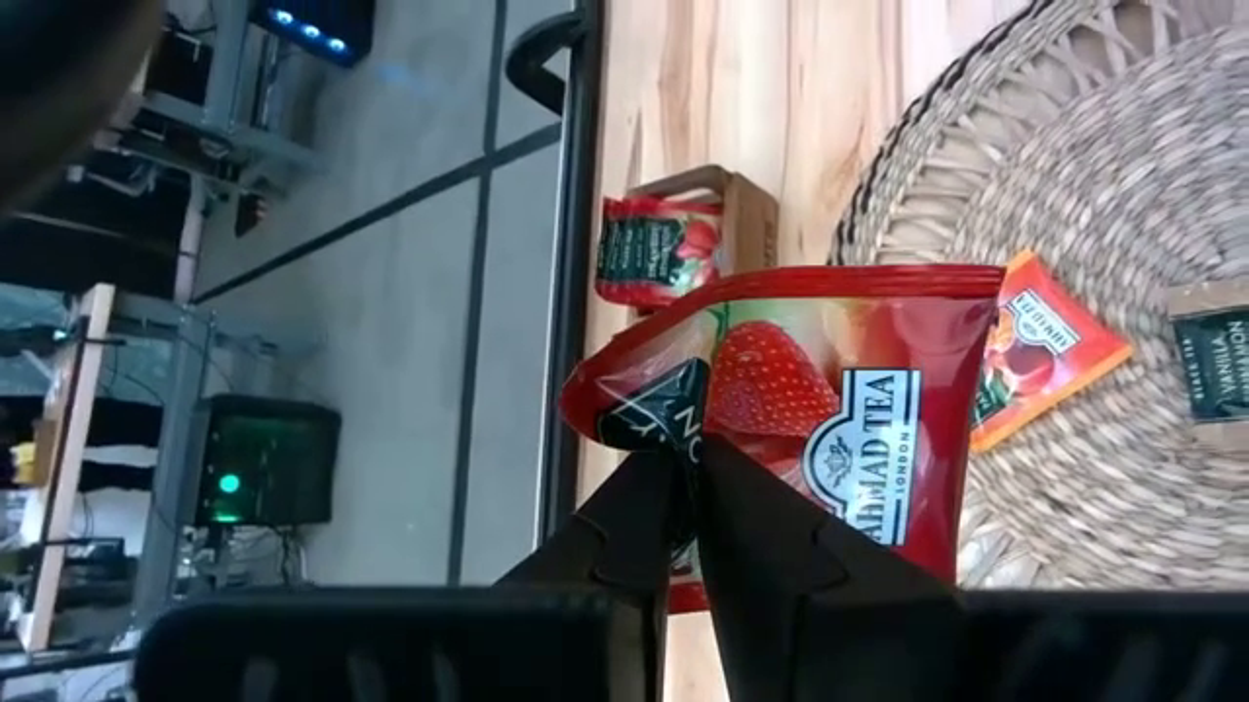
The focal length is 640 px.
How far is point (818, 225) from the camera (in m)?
0.376
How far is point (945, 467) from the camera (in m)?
0.104
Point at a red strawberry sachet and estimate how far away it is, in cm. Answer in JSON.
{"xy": [808, 361], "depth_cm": 10.2}
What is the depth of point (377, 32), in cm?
317.6
